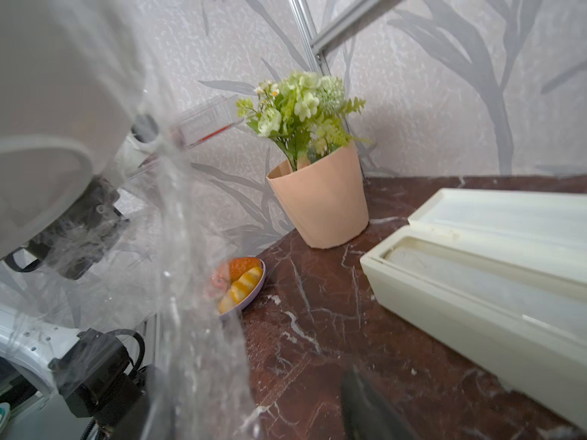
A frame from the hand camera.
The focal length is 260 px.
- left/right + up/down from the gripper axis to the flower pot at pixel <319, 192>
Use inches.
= 4.4 to the right / 2.9 down
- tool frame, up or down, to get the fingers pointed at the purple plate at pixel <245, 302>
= down
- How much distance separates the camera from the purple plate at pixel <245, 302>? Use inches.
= 20.1
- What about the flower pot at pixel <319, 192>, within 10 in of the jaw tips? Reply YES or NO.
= NO.
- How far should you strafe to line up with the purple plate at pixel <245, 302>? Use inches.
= 1.2 to the left
